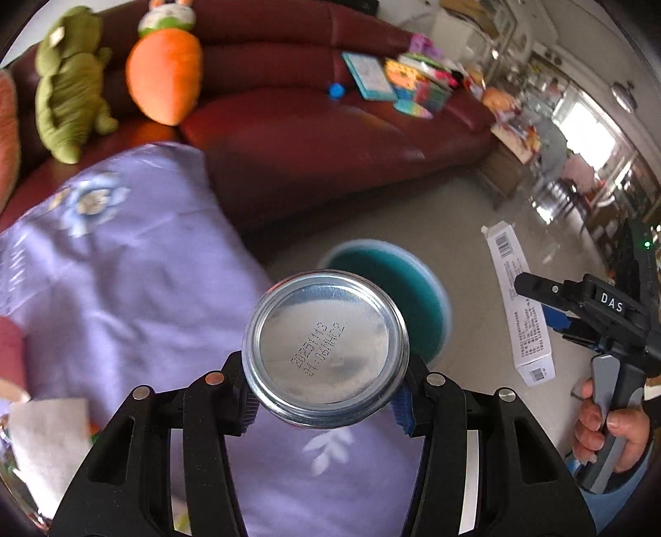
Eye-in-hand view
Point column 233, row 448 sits 165 mm from the camera.
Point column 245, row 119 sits 584 mm from the camera.
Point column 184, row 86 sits 511 mm from the camera.
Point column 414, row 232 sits 1154 mm from the camera.
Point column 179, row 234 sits 264 mm from the camera.
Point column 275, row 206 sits 527 mm from the camera.
